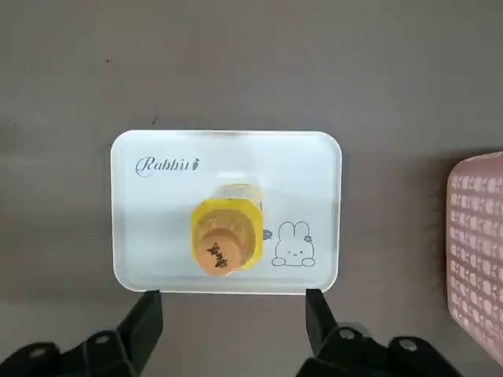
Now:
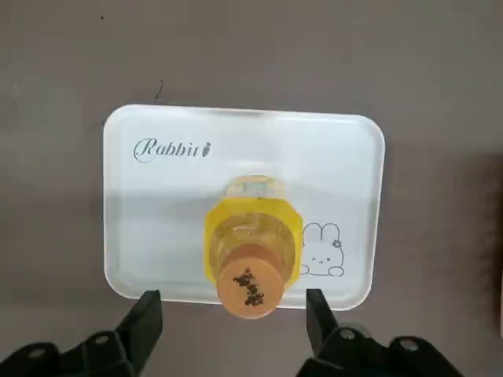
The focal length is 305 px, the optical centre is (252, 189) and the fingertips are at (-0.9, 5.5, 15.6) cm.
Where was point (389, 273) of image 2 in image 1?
[352, 262]
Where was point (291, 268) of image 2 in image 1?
[252, 248]
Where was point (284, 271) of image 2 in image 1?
[245, 248]
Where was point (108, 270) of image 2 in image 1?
[116, 268]
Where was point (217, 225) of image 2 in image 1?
[198, 220]
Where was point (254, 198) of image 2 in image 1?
[225, 199]
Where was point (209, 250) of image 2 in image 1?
[193, 239]
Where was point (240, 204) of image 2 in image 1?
[215, 203]
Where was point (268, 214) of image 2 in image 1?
[235, 210]
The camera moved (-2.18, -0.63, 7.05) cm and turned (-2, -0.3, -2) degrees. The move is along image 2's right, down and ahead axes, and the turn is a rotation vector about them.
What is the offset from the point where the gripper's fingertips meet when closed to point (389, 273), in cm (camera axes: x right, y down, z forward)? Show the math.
In image 1: (352, 262)
Lens distortion: small
With the camera's turn undone = (352, 262) rotated by (2, 0.3, 2) degrees = (351, 254)
Parallax in x = 351 - 389 = -38 px
Pixels from centre = 351 - 252 = 99 px
Depth = (focal length × move right - pixels from centre × move ahead) / parallax = (305 × (-2.18) - 99 × 7.05) / (-38) = (-664.9 - 697.95) / (-38) = -1362.85 / (-38) = 35.9 cm
Right of the camera = (x - centre x) × depth / focal length = (389 - 252) × 35.9 / 305 = 16.1 cm
Down from the camera = (y - centre y) × depth / focal length = (273 - 189) × 35.9 / 305 = 9.9 cm
From the fingertips = (right, down, depth) - fingertips = (16.1, 9.9, 35.9) - (-0.9, 5.5, 15.6) = (17.0, 4.4, 20.3) cm
Would closing now pinch that exact spot? no
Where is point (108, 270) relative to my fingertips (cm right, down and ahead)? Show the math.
In image 1: (116, 268)
Lens distortion: small
With the camera's turn undone = (116, 268) rotated by (2, 0.3, 2) degrees = (117, 252)
Parallax in y = 252 - 270 = -18 px
Pixels from centre = 252 - 189 = 63 px
Depth = (focal length × move down - pixels from centre × move ahead) / parallax = (305 × (-0.63) - 63 × 7.05) / (-18) = (-192.15 - 444.15) / (-18) = -636.3 / (-18) = 35.3 cm
Right of the camera = (x - centre x) × depth / focal length = (108 - 252) × 35.3 / 305 = -16.7 cm
Down from the camera = (y - centre y) × depth / focal length = (270 - 189) × 35.3 / 305 = 9.4 cm
From the fingertips = (right, down, depth) - fingertips = (-16.7, 9.4, 35.3) - (-0.9, 5.5, 15.6) = (-15.8, 3.9, 19.7) cm
Would closing now pinch that exact spot? no
